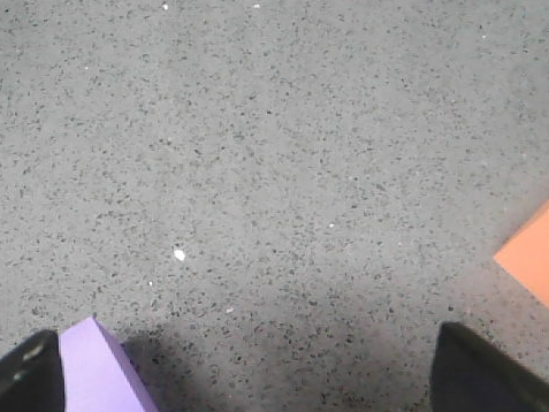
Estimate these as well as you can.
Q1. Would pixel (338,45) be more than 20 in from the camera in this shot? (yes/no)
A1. no

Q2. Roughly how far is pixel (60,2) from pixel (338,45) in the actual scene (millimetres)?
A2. It's about 180 mm.

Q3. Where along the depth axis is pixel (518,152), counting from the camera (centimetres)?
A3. Around 34 cm.

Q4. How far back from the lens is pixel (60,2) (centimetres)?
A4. 36 cm.

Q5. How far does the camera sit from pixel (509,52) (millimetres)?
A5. 366 mm from the camera.

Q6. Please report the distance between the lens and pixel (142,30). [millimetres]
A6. 356 mm.

